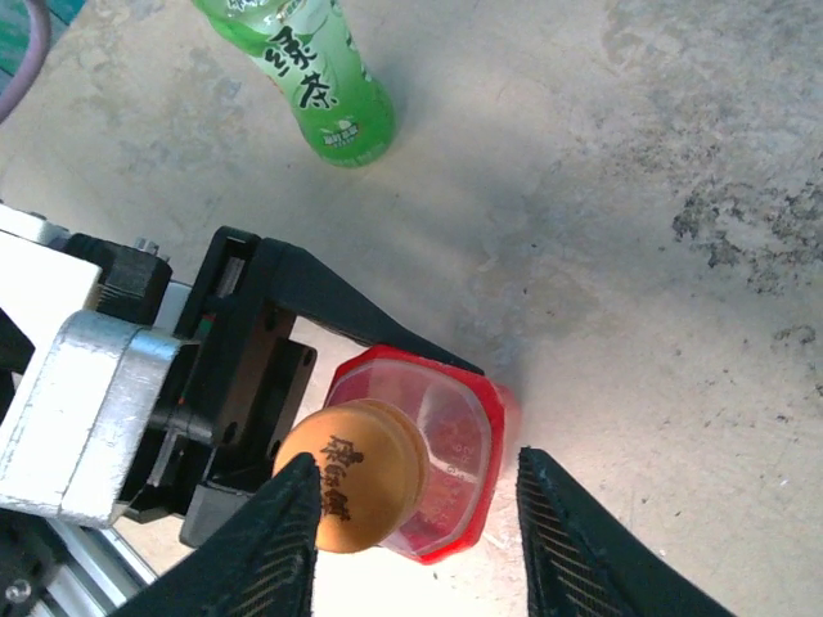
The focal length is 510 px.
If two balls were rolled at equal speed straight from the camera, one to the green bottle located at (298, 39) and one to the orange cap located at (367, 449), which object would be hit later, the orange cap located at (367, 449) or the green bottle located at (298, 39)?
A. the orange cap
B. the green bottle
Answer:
B.
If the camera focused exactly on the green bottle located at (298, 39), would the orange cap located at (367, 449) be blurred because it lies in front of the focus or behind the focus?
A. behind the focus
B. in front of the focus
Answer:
B.
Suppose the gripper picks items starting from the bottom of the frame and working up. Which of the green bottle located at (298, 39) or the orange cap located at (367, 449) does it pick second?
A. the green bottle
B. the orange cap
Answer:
A.
